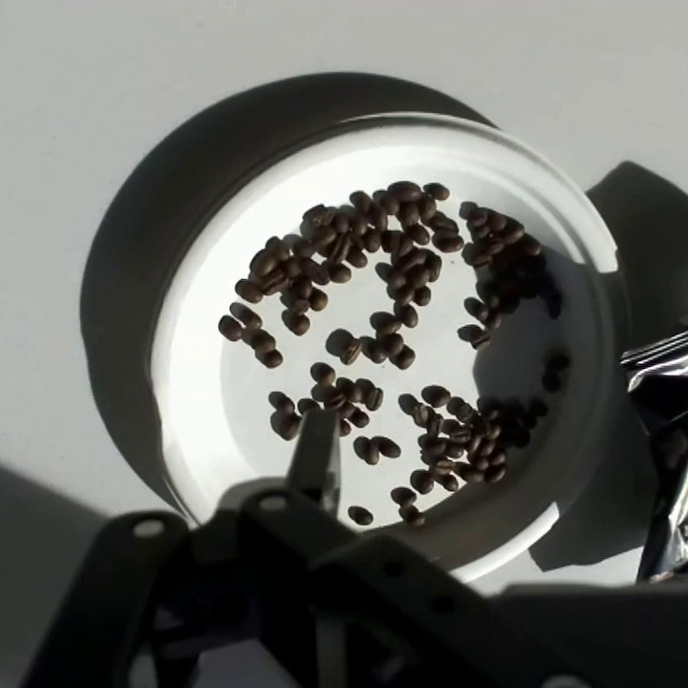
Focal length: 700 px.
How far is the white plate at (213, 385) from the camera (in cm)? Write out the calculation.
Physical size ≈ 18.2 cm
Edge pixels: (358, 503), (442, 117)
Size in pixels = √((442 - 358)² + (503 - 117)²) = 395 px
Distance = focal length · physical size / size in pixels = 700 · 18.2 / 395 = 32.3 cm
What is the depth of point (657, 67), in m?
0.32
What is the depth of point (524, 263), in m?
0.32
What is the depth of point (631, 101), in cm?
31.8
